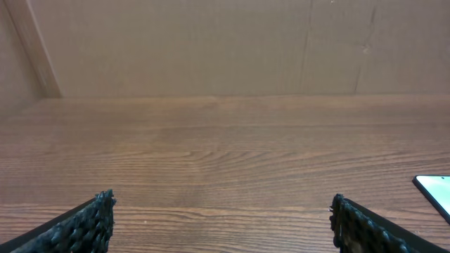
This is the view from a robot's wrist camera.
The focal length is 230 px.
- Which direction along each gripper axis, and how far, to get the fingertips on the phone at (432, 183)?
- right: 28.2 centimetres, down: 13.3 centimetres, forward: 17.3 centimetres
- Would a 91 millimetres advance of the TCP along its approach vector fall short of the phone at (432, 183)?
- yep
